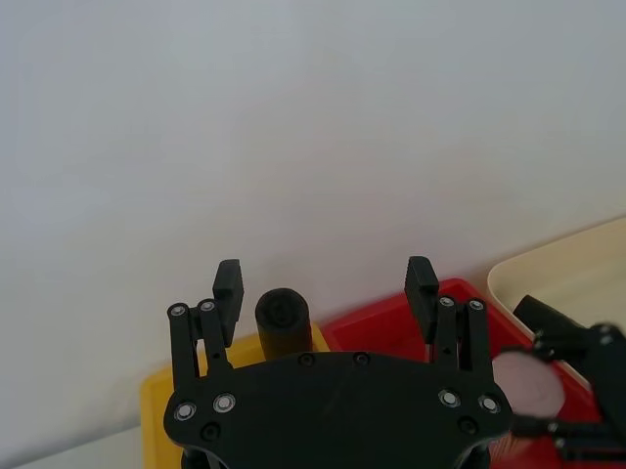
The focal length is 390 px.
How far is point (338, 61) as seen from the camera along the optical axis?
0.926 feet

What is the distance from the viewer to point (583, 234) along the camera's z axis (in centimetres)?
49.8

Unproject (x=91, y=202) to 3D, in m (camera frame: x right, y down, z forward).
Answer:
(-0.162, -0.024, 0.281)

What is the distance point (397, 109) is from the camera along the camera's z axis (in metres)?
0.315

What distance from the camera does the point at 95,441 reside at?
1.389 feet

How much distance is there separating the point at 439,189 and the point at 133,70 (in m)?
0.281

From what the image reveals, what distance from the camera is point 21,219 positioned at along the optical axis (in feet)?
0.901

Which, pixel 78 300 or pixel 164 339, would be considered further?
pixel 164 339

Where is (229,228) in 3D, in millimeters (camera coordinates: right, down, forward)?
(-71, -7, 333)

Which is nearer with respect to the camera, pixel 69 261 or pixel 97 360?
pixel 69 261

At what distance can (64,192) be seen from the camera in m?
0.271

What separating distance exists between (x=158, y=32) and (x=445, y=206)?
11.69 inches

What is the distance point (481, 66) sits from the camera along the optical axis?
1.059 feet

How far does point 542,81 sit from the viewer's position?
353mm

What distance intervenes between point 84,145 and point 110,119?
0.025 m

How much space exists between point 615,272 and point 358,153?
470 mm

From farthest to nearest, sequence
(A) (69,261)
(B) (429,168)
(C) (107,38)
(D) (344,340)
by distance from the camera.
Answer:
(D) (344,340)
(B) (429,168)
(A) (69,261)
(C) (107,38)

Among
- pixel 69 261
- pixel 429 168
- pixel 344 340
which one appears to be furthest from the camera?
pixel 344 340

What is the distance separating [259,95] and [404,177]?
0.501 feet

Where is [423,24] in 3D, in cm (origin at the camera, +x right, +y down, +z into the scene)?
(8.4, -15.9, 28.7)

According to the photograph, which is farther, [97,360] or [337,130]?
[97,360]

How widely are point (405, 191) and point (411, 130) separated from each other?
0.194 feet

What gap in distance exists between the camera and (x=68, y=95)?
0.801 feet
